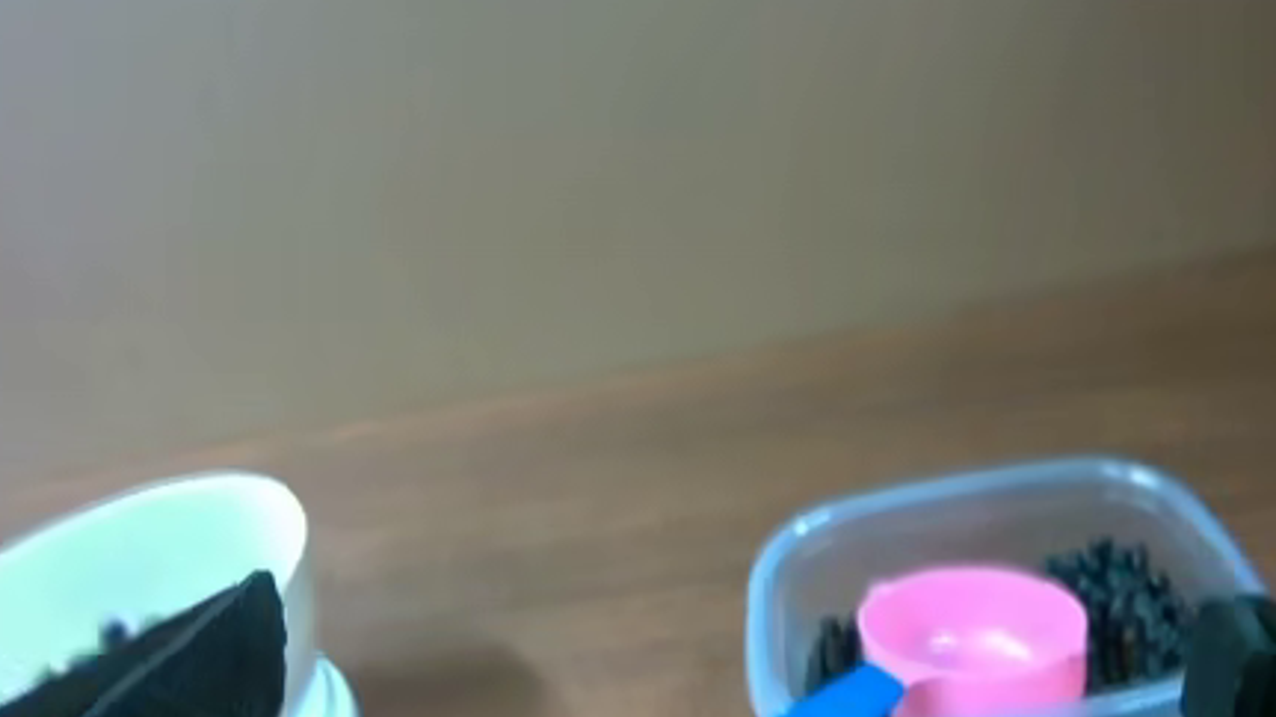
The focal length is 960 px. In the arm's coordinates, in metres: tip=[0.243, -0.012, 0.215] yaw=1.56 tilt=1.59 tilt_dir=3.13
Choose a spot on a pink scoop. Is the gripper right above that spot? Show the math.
Pink scoop: pixel (975, 629)
Spot straight below the gripper: below the picture
Error right in the picture ~ 0.042 m
Error up in the picture ~ 0.187 m
Picture right, in the arm's axes = (cos(yaw), sin(yaw)) = (cos(1.56), sin(1.56)) = (0.011, 1.000)
Picture up, in the arm's axes = (-sin(yaw), cos(yaw)) = (-1.000, 0.011)
Move = error right * picture right + error up * picture up = 0.042 * (0.011, 1.000) + 0.187 * (-1.000, 0.011) = (-0.187, 0.044) m
New position = tip + move = (0.243, -0.012) + (-0.187, 0.044) = (0.056, 0.032) m
Distance to move = sqrt((-0.187)**2 + 0.044**2) = 0.192 m
Lined up (within 0.02 m)? 0.192 >= 0.02, so no
